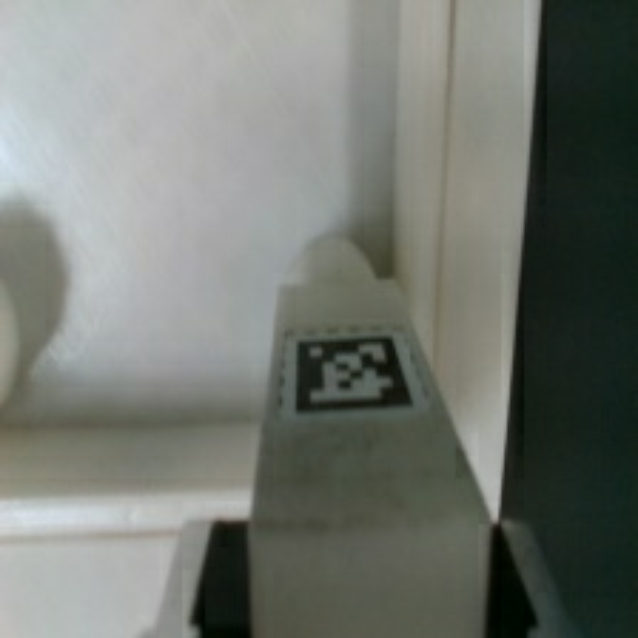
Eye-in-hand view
In this picture, how far from the camera is the surface at <109, 434>?
=> 14.5 centimetres
Which of the surface at <103, 534> or the surface at <189, 405> is the shorter distance from the camera?
=> the surface at <103, 534>
From this vantage point, how far off is the surface at <471, 186>?
=> 11.5 centimetres
Quick check: how far is the surface at <103, 534> from the surface at <189, 405>?
=> 3.3 centimetres
For the log: distance between the surface at <471, 186> and the surface at <209, 112>?
=> 7.5 centimetres
Range to the surface at <209, 112>?
=> 13.2 centimetres
Work out how far the surface at <78, 357> is from the camera's viewpoint.
=> 14.3 centimetres
